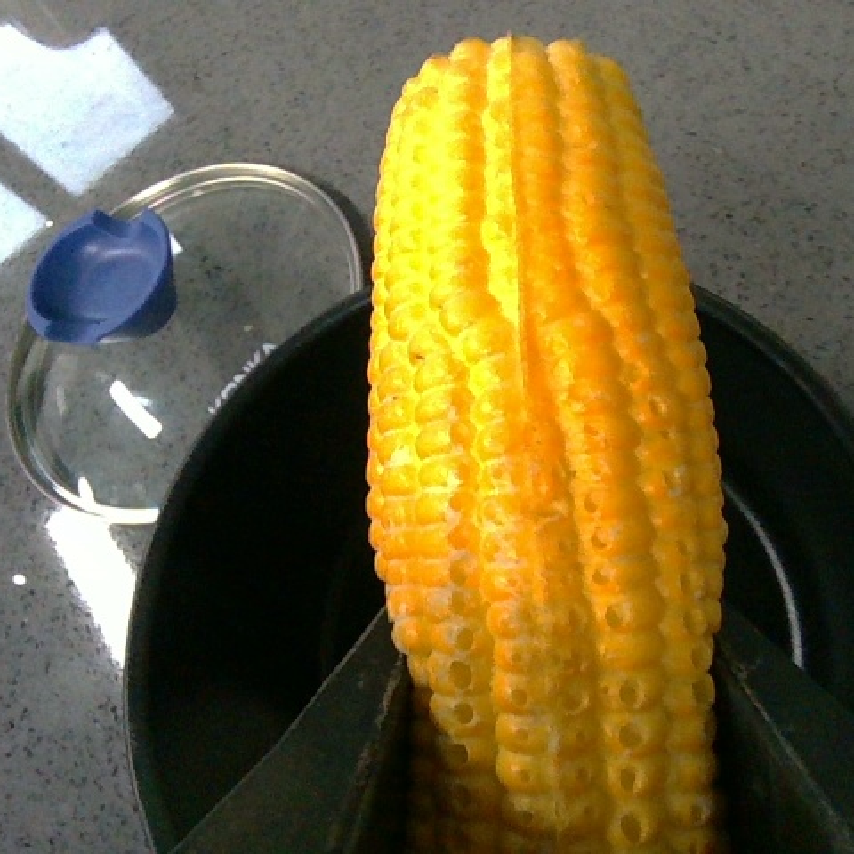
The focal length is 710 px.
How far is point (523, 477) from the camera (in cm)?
7.5
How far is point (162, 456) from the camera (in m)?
0.27
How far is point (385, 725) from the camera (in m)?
0.07
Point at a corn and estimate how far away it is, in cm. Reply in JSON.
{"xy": [536, 447], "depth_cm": 7.5}
